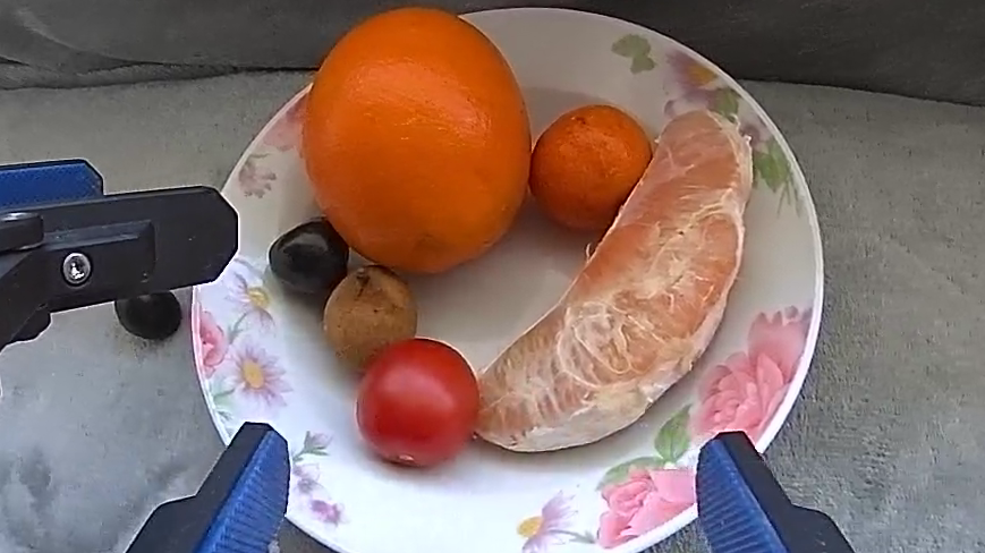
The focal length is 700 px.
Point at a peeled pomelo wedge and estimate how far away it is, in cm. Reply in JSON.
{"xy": [631, 303], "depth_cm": 16.7}
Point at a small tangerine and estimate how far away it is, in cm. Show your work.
Position in the image: (588, 167)
Opposite edges: (548, 219), (620, 110)
Size in the image = √((620 - 548)² + (219 - 110)²) = 131 px
Actual size ≈ 3.8 cm
Distance = focal length × actual size / size in the image = 700 × 3.8 / 131 = 20.3 cm
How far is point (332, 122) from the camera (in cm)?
18.4
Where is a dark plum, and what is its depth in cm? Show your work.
Position in the image: (308, 254)
Opposite edges: (285, 232), (334, 288)
Size in the image = √((334 - 285)² + (288 - 232)²) = 74 px
Actual size ≈ 2.2 cm
Distance = focal length × actual size / size in the image = 700 × 2.2 / 74 = 20.8 cm
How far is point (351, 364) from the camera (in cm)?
19.4
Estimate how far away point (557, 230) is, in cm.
21.7
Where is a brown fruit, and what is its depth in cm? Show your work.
Position in the image: (367, 316)
Opposite edges: (325, 339), (408, 286)
Size in the image = √((408 - 325)² + (339 - 286)²) = 98 px
Actual size ≈ 2.8 cm
Distance = focal length × actual size / size in the image = 700 × 2.8 / 98 = 20.0 cm
